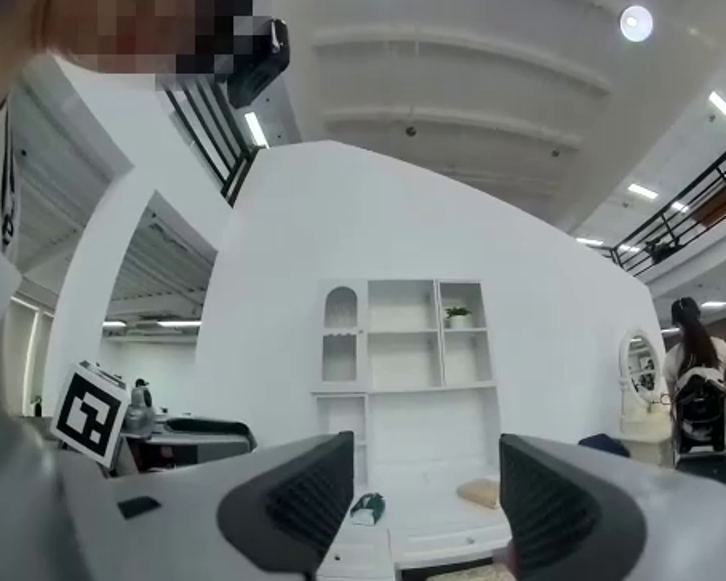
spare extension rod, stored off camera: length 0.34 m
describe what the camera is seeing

A wrist or gripper camera looks between two dark gripper fingers at a white desk with shelves against a white wall, in a large indoor space with railings above and a person at the right.

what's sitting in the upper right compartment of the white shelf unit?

a small green potted plant

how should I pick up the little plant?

Grip it gently by the pot rather than the leaves, and keep it upright.

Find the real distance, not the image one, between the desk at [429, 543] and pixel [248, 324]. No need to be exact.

about 172 centimetres

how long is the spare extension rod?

The spare extension rod is 0.34 m long.

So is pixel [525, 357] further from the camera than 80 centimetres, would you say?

yep

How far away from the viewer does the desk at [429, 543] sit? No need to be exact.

about 58 centimetres

